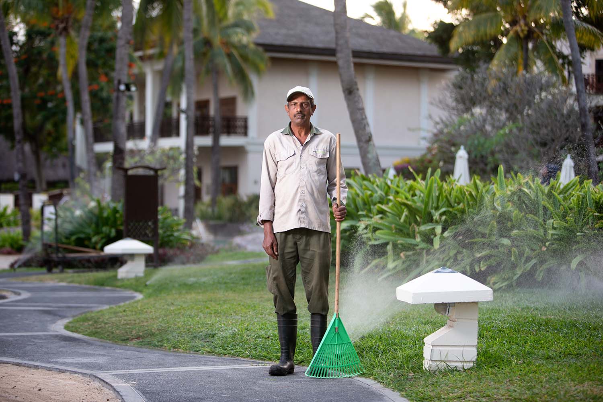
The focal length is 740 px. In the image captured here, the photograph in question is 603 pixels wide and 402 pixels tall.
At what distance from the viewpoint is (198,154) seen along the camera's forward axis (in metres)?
32.5

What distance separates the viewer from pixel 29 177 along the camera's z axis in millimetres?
50781

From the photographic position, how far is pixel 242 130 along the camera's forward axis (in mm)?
29922

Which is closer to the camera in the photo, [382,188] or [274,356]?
[274,356]

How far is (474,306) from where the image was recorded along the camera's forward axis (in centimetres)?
505

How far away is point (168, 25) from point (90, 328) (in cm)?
1937

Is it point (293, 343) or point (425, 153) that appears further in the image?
point (425, 153)

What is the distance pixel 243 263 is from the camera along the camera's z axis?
1435 cm

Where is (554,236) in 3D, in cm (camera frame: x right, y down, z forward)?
(284, 40, 829)

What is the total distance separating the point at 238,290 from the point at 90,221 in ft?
21.6

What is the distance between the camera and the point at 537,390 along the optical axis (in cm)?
427

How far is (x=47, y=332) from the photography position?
7.20 metres

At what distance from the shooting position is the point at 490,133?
18938 millimetres

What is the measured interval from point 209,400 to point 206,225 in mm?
22205

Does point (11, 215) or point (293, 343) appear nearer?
point (293, 343)

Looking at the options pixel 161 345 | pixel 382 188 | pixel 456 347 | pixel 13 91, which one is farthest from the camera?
pixel 13 91

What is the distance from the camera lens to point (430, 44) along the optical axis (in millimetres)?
26375

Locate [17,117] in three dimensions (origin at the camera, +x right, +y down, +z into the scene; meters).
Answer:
(-8.11, -2.38, 21.05)

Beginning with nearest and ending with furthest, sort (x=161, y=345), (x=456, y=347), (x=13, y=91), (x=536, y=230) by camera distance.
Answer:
(x=456, y=347), (x=161, y=345), (x=536, y=230), (x=13, y=91)

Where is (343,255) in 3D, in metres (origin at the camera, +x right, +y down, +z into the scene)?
(0.61, 0.79, 10.80)

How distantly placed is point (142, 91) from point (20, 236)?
1707cm

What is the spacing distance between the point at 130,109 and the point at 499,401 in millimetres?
36075

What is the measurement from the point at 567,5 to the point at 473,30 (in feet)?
29.1
